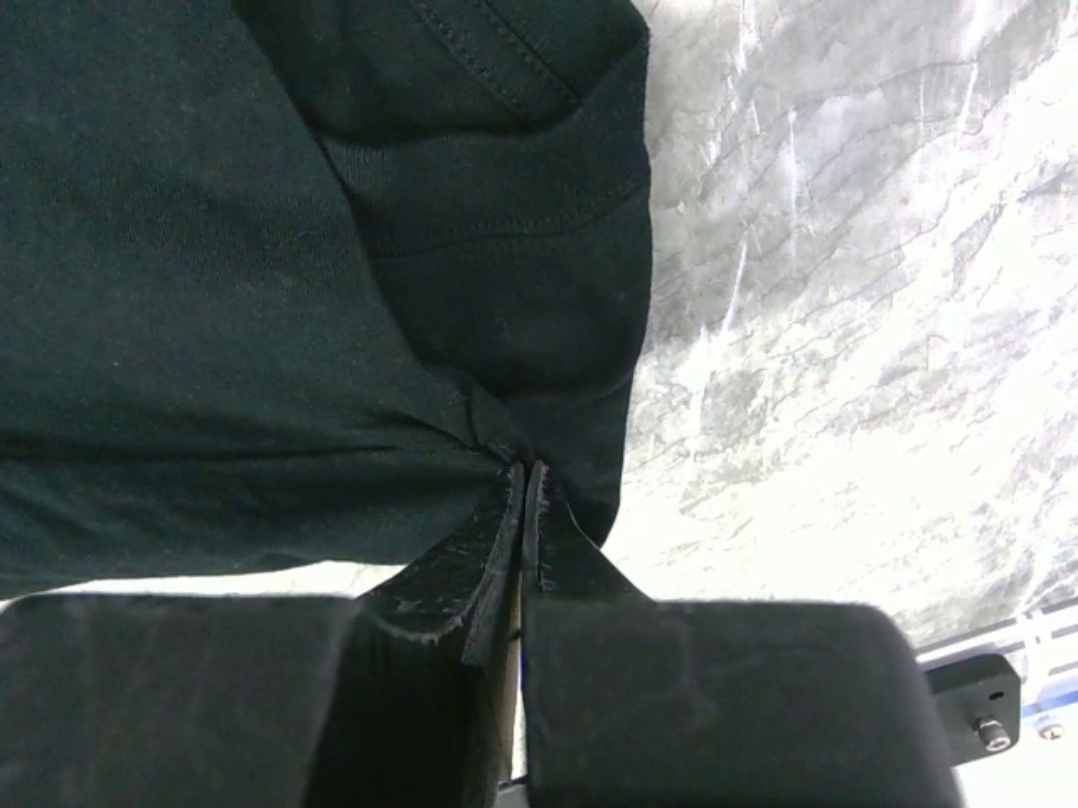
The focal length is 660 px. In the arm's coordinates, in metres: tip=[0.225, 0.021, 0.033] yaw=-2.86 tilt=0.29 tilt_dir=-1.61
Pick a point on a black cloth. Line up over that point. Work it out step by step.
Black cloth: pixel (327, 243)
Spot straight below the gripper: (525, 441)
Error right in the picture ~ -0.039 m
Error up in the picture ~ 0.050 m
Picture right, in the arm's axes = (cos(yaw), sin(yaw)) = (cos(-2.86), sin(-2.86)) = (-0.961, -0.278)
Picture up, in the arm's axes = (-sin(yaw), cos(yaw)) = (0.278, -0.961)
Move = error right * picture right + error up * picture up = -0.039 * (-0.961, -0.278) + 0.050 * (0.278, -0.961) = (0.051, -0.037) m
Goal = tip + move = (0.225, 0.021) + (0.051, -0.037) = (0.276, -0.016) m
Distance to move = sqrt(0.051**2 + (-0.037)**2) = 0.063 m
Lined up already (within 0.02 m)? 0.063 >= 0.02, so no
